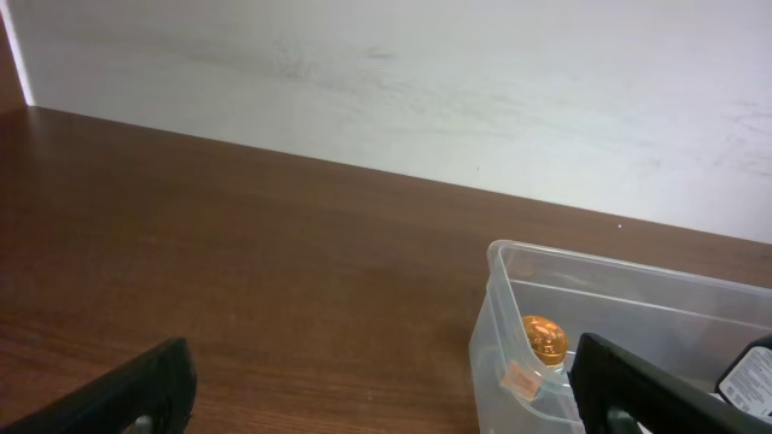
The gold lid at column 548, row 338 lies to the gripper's right.
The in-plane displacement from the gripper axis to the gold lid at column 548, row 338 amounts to 0.12 metres to the right and 0.13 metres down.
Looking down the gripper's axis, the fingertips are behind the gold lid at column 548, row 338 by 0.15 metres.
